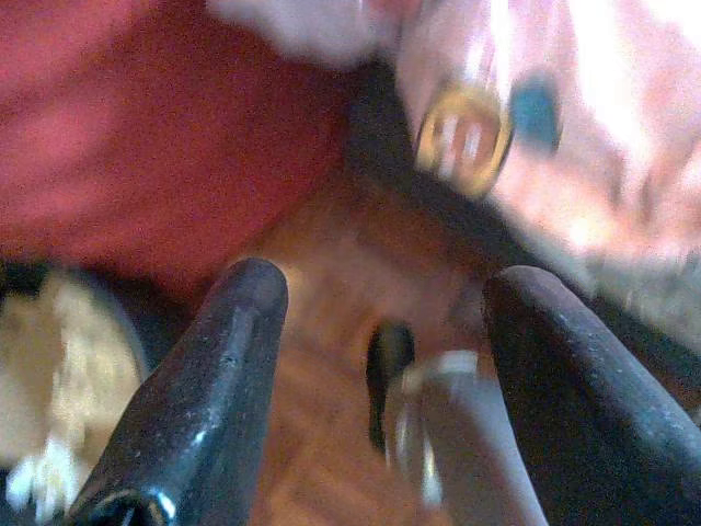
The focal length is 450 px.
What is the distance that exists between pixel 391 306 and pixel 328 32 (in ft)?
1.399

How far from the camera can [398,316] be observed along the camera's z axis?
0.672 metres

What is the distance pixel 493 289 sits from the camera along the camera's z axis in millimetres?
100

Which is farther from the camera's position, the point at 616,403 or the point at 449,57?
the point at 449,57

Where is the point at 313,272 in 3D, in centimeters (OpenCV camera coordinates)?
(-5.4, 1.5, 66.9)

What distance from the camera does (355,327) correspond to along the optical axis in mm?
669

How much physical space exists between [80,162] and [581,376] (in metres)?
0.334

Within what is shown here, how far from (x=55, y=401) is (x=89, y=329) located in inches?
3.07

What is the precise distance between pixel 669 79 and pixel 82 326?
0.521 m

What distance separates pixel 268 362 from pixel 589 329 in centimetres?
5.5

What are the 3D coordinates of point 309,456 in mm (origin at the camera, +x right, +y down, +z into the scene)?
(-58, 284, 645)

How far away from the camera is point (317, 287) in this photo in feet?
2.191

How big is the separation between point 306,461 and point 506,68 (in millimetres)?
573

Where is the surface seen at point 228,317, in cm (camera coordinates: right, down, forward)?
(-2.0, 0.9, 7.2)

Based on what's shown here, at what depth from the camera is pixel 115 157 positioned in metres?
0.320

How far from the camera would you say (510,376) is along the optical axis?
0.295 ft

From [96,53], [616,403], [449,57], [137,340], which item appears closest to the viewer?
[616,403]

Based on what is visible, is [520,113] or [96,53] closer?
[96,53]

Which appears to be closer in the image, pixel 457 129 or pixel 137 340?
pixel 457 129

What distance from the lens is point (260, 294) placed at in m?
0.083

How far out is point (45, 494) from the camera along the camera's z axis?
0.408m

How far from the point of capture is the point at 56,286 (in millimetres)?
440

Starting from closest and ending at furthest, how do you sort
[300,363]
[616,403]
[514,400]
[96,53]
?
[616,403] → [514,400] → [96,53] → [300,363]
